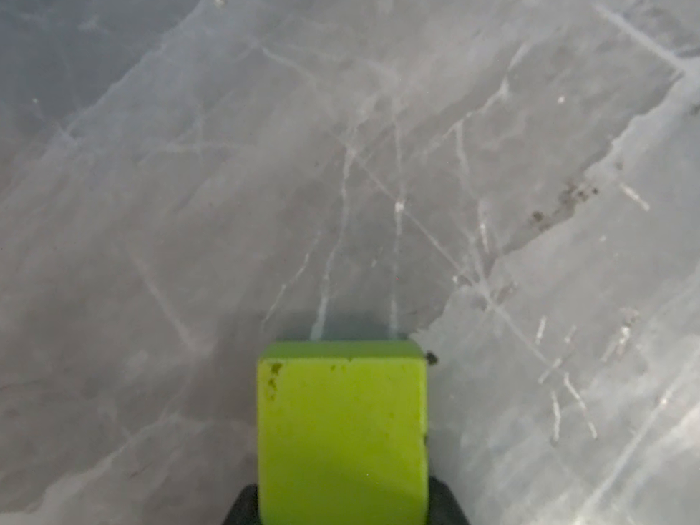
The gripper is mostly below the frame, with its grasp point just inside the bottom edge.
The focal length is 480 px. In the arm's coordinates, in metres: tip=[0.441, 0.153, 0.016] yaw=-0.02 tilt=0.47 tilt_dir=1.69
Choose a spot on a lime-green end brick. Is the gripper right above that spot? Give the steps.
Lime-green end brick: at (344, 485)
Spot straight below the gripper: (349, 511)
Error right in the picture ≈ 0.000 m
Error up in the picture ≈ 0.011 m
Picture right, in the arm's axes = (cos(yaw), sin(yaw)) = (cos(-0.02), sin(-0.02)) = (1.000, -0.020)
Picture up, in the arm's axes = (-sin(yaw), cos(yaw)) = (0.020, 1.000)
Move = error right × picture right + error up × picture up = 0.000 × (1.000, -0.020) + 0.011 × (0.020, 1.000) = (0.000, 0.011) m
Target = tip + move = (0.441, 0.153) + (0.000, 0.011) = (0.441, 0.164) m
Length of the move = √(0.000² + 0.011²) = 0.011 m
Lined up (within 0.02 m)? 0.011 < 0.02, so yes
